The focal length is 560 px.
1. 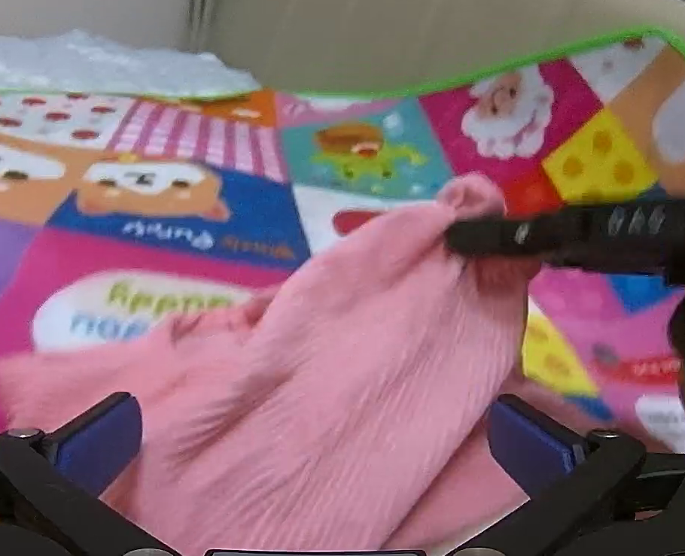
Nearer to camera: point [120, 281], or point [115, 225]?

Point [120, 281].

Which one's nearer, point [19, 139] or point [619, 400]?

Point [619, 400].

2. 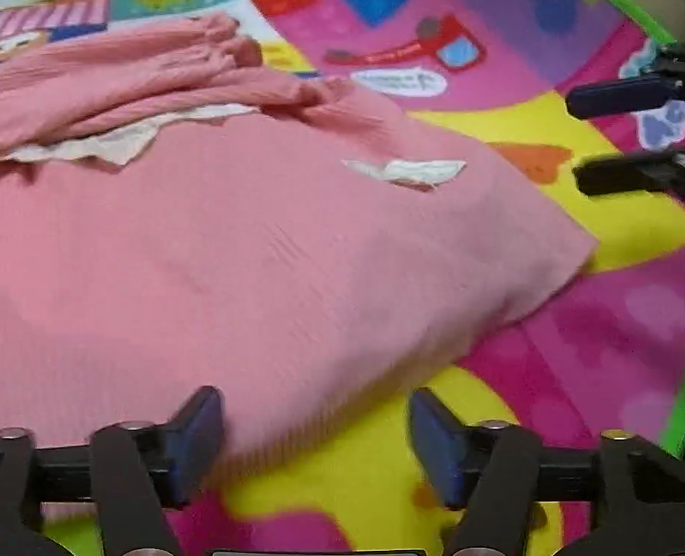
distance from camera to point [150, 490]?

Roughly 7.7 centimeters.

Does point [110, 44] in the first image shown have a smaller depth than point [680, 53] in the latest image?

No.

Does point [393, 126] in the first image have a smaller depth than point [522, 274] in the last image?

No.

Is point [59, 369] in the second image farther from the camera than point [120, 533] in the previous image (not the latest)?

Yes.

